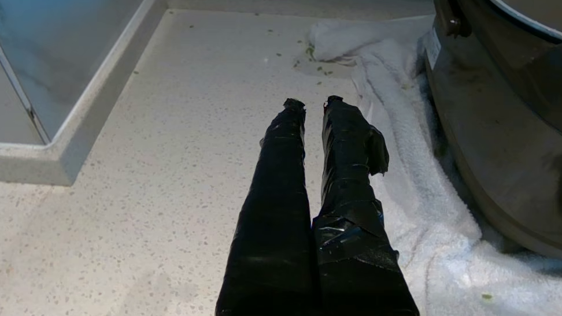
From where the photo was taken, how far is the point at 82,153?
0.384 m

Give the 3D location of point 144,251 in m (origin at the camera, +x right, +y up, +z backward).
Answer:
(-0.120, -0.082, -0.329)

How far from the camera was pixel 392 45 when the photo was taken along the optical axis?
1.713 feet

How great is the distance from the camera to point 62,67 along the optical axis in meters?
0.359

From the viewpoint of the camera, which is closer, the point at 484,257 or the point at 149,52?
the point at 484,257

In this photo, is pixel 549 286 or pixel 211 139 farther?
pixel 211 139

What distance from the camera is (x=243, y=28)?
60.8 cm

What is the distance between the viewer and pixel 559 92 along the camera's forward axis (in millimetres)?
245

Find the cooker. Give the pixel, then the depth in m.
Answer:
(530, 137), 0.268 m

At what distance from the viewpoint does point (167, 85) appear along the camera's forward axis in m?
0.491

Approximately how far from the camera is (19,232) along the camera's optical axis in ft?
1.092

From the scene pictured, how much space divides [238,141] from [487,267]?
0.875ft

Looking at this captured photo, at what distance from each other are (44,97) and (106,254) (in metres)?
0.152

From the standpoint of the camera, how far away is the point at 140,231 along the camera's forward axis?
34.1cm

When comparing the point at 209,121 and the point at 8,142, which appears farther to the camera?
the point at 209,121

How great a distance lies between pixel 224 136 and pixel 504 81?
27.4 centimetres

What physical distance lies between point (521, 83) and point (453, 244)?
14.2cm

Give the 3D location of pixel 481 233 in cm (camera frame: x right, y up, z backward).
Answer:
(17.5, -6.6, -34.3)
